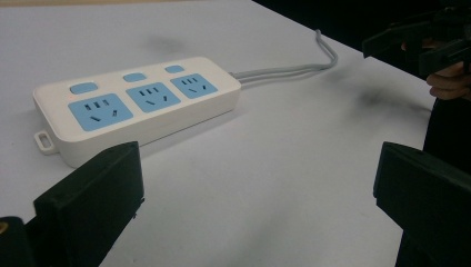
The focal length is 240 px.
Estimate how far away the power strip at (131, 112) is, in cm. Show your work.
Real span: about 16.0 cm
Edge pixels: (47, 128), (238, 93)
Span in pixels = sqrt((238 - 47)^2 + (128 - 93)^2) = 194 px
Depth = focal length * real span / span in pixels = 240 * 16.0 / 194 = 19.8 cm
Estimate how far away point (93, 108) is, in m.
0.18
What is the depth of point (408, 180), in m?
0.07
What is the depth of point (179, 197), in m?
0.17
